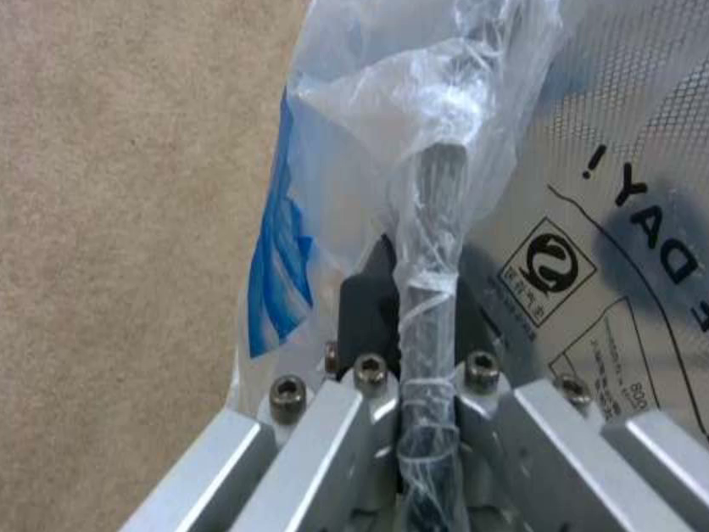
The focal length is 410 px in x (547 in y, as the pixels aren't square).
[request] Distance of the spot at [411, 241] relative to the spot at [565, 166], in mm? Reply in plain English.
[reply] Between the spot at [565, 166] and the spot at [411, 241], the distance is 172 mm.
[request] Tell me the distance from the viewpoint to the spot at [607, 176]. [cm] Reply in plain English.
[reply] In this image, the depth of the spot at [607, 176] is roughly 22 cm.
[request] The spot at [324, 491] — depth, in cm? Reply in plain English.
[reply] Relative to the camera, the spot at [324, 491] sits at a depth of 7 cm.
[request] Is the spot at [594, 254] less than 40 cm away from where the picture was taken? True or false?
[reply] True.
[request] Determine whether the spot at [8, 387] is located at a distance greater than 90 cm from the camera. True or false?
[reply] False.
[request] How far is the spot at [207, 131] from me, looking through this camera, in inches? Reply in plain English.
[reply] From the viewpoint of this photo, the spot at [207, 131] is 18 in away.
